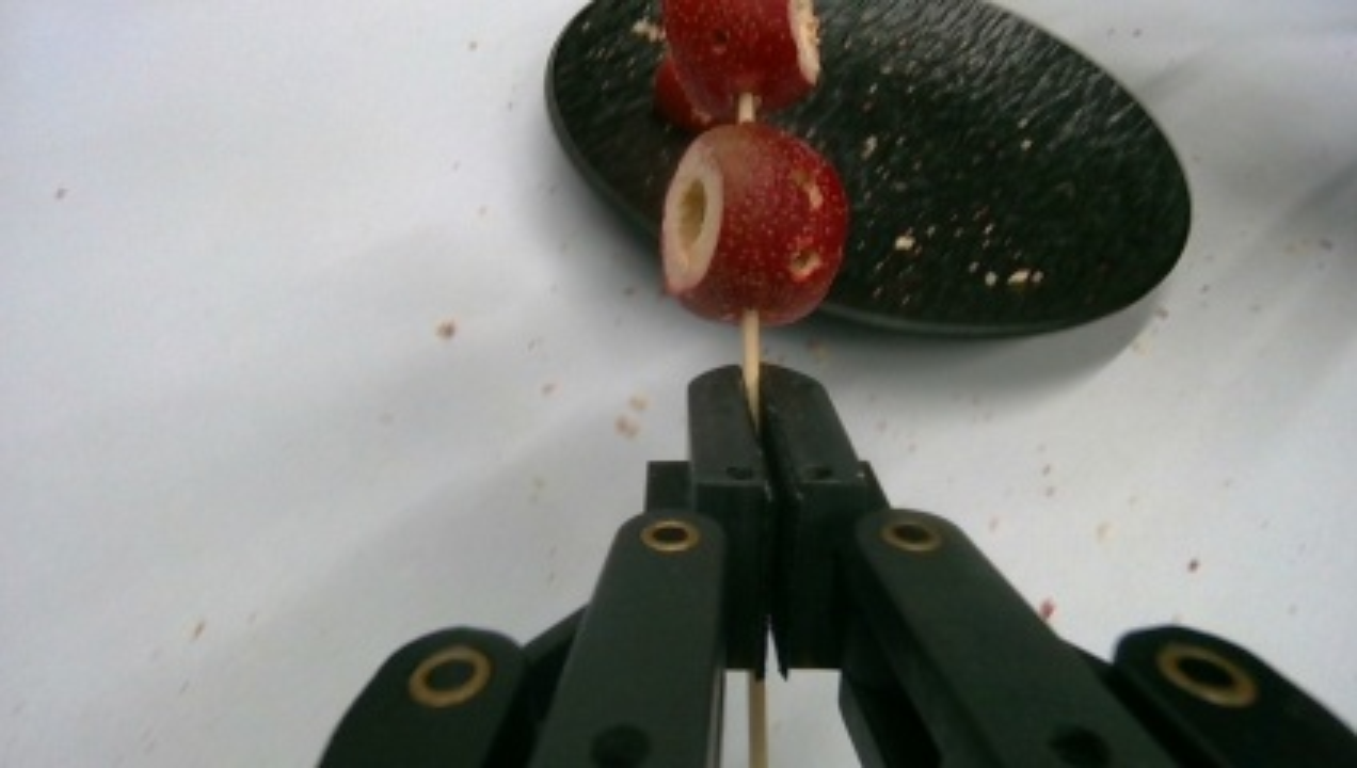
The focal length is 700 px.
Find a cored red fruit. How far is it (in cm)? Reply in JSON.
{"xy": [756, 200], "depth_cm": 8.1}
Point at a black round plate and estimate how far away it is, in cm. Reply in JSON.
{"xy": [1006, 161], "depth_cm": 23.9}
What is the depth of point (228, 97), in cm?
22.9
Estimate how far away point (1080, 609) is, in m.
0.152
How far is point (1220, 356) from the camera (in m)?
0.206
